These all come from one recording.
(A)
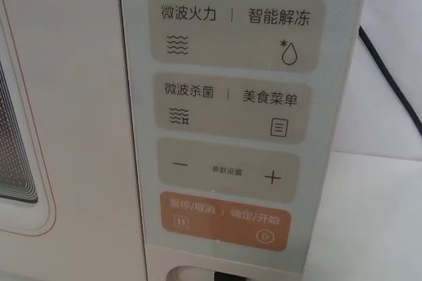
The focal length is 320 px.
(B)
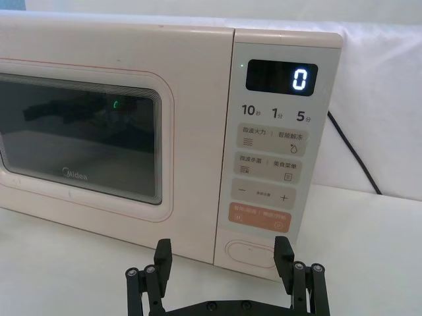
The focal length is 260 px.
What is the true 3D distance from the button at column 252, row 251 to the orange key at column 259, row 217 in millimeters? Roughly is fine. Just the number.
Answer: 43
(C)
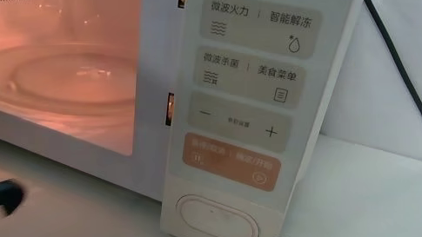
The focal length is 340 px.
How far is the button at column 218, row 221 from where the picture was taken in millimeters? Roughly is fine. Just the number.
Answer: 227
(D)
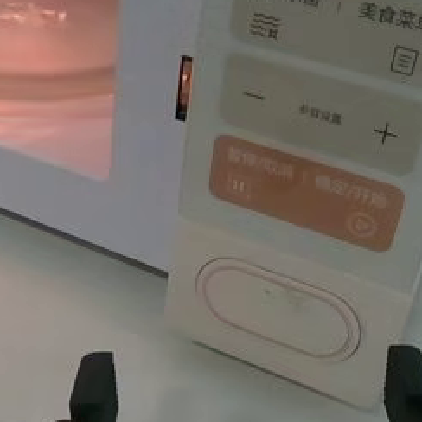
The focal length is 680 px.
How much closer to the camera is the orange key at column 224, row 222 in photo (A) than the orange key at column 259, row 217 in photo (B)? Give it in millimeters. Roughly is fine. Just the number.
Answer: 106
